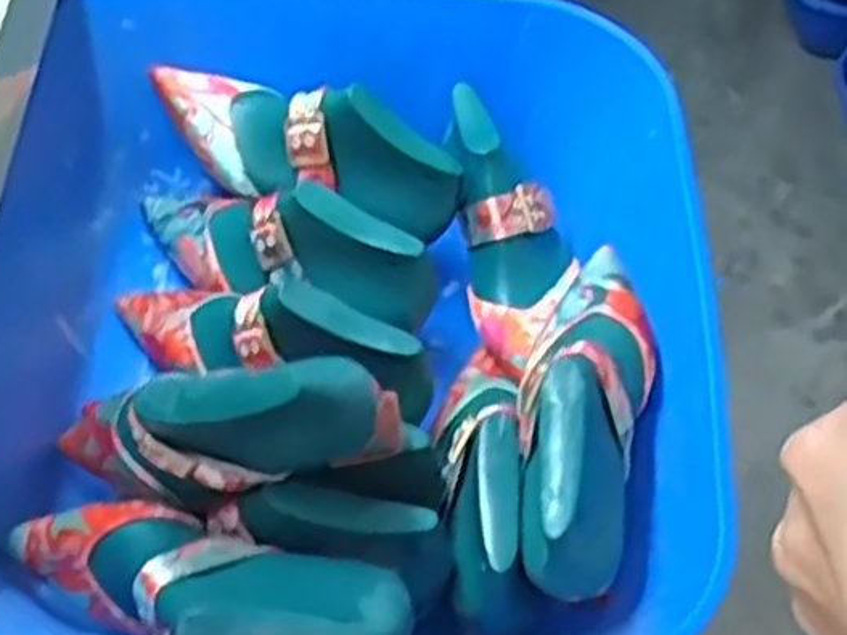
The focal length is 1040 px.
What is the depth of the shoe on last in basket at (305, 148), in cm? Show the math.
Edge pixels: (162, 101), (462, 180)
Real size ≈ 25.3 cm
Size in pixels = √((462 − 162)² + (180 − 101)²) = 310 px
Distance = focal length × real size ÷ size in pixels = 1040 × 25.3 ÷ 310 = 84.9 cm
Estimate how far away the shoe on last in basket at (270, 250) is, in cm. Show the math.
Edge pixels: (143, 213), (435, 272)
Real size ≈ 23.9 cm
Size in pixels = √((435 − 143)² + (272 − 213)²) = 298 px
Distance = focal length × real size ÷ size in pixels = 1040 × 23.9 ÷ 298 = 83.4 cm
